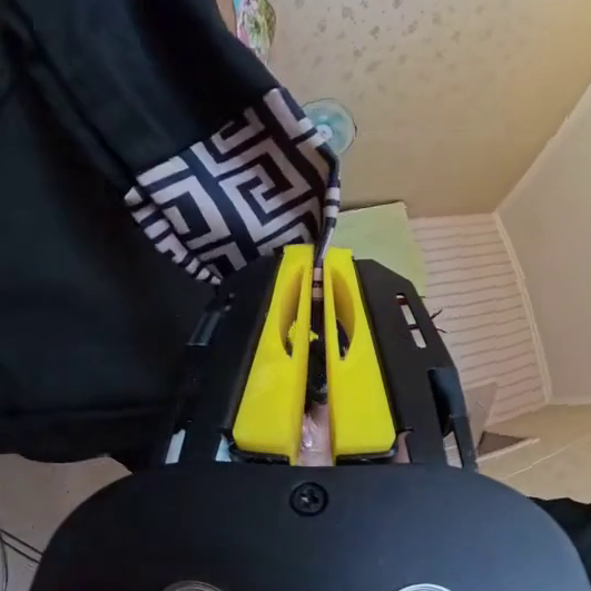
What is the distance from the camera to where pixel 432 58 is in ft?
4.898

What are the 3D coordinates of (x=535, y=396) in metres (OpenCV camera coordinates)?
(2.597, 1.203, 2.756)

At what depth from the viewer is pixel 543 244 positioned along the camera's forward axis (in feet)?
8.579

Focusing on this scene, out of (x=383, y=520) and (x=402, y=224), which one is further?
(x=402, y=224)

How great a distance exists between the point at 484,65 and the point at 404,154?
994mm

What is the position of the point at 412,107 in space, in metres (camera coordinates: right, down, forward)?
(0.830, -1.341, 1.894)

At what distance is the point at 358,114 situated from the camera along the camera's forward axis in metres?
1.948

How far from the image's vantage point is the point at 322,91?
176.1 centimetres

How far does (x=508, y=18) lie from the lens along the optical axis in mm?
1133

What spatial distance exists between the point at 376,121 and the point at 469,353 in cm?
239.9

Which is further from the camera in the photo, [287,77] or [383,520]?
[287,77]

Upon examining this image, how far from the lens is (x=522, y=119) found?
1.927 m

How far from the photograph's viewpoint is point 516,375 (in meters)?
2.825

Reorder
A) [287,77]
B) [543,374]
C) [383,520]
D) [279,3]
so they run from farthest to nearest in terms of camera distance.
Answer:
[543,374] > [287,77] > [279,3] > [383,520]

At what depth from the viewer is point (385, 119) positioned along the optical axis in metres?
2.002

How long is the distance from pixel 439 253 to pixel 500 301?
0.889m

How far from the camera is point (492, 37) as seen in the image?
128.6cm

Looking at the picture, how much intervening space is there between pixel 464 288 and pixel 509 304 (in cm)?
58.8

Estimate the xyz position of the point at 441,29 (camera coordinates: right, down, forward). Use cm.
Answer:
(84.2, -155.5, 129.3)

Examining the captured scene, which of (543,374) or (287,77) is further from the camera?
(543,374)

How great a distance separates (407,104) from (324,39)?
0.802 m

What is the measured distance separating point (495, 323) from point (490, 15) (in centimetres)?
287.6

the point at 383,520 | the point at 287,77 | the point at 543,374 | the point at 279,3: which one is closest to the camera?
the point at 383,520
